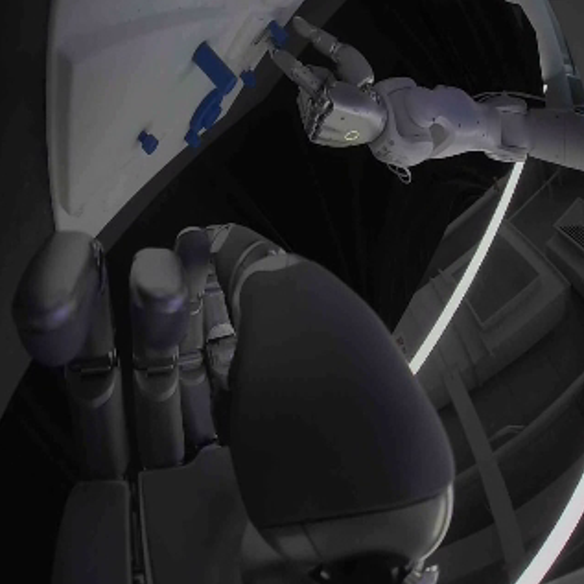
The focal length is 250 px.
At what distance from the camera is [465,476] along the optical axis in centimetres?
147.4

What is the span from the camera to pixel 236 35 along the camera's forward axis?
0.193 meters

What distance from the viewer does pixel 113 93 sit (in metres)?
0.094

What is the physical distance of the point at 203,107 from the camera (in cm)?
25.4

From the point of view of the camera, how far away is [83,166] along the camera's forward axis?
110mm

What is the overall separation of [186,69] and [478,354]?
2.725 meters

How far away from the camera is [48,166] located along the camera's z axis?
9.5cm

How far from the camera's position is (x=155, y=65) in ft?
0.371

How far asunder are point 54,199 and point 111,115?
0.214 feet

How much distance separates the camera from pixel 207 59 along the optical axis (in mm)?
144

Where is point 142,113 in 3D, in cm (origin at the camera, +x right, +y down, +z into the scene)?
(-10.6, -10.6, 14.2)

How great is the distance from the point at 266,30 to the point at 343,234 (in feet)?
2.638

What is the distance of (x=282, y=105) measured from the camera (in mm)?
756

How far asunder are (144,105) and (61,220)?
96 millimetres

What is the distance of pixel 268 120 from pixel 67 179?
77.5 centimetres

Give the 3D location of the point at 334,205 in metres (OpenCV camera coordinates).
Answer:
(0.170, -0.273, 0.957)

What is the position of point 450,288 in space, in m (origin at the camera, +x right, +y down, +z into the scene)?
(2.057, -0.040, 2.889)

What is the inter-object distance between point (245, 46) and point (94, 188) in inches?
8.60
